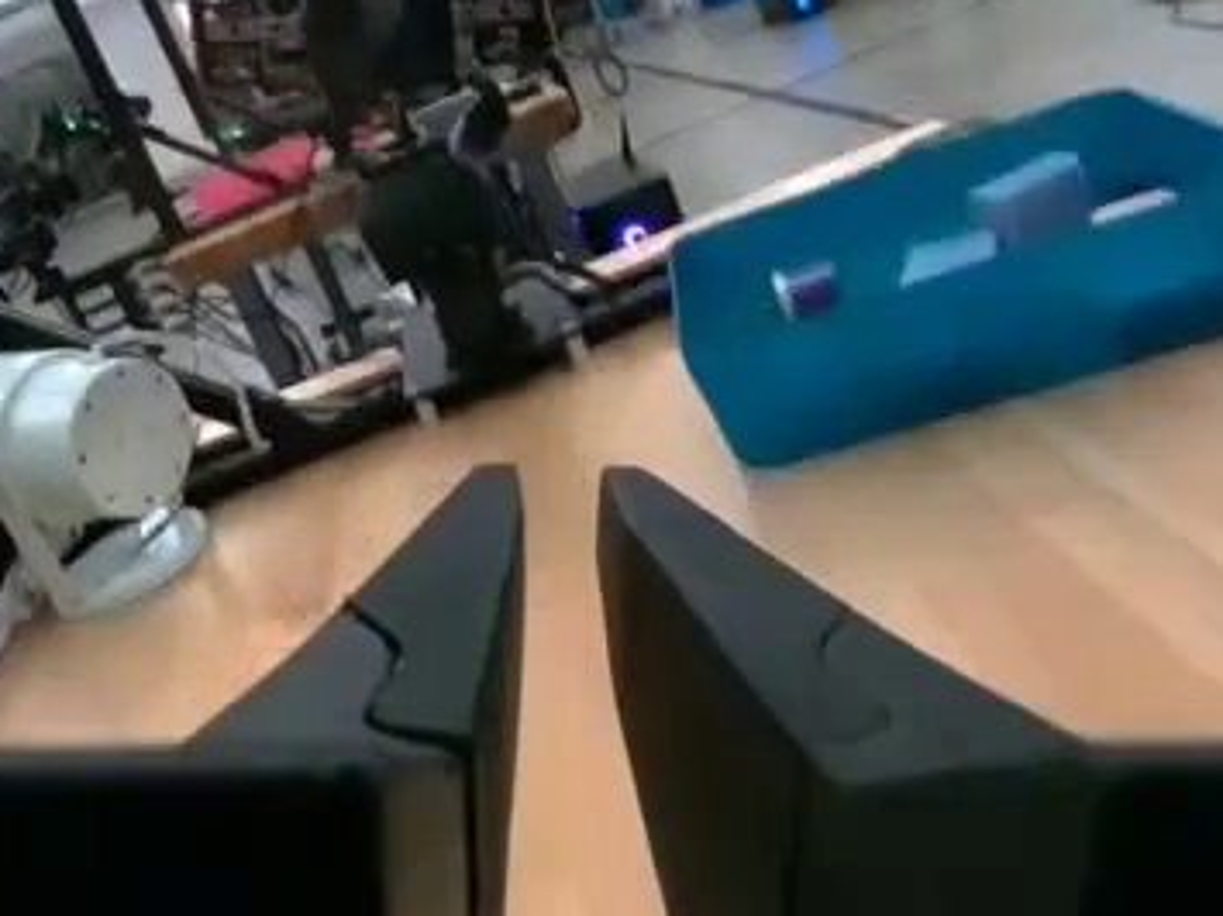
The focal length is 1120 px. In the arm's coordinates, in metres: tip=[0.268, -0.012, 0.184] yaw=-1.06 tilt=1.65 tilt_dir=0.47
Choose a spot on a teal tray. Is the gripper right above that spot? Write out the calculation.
Teal tray: pixel (990, 277)
Where the gripper would land: below the picture
Gap right in the picture ≈ 0.166 m
Gap up in the picture ≈ 0.344 m
Picture right, in the arm's axes = (cos(yaw), sin(yaw)) = (cos(-1.06), sin(-1.06)) = (0.489, -0.872)
Picture up, in the arm's axes = (-sin(yaw), cos(yaw)) = (0.872, 0.489)
Move = gap right × picture right + gap up × picture up = 0.166 × (0.489, -0.872) + 0.344 × (0.872, 0.489) = (0.381, 0.023) m
Target = tip + move = (0.268, -0.012) + (0.381, 0.023) = (0.649, 0.011) m
Length of the move = √(0.381² + 0.023²) = 0.382 m
Lined up (within 0.02 m)? 0.382 ≥ 0.02, so no
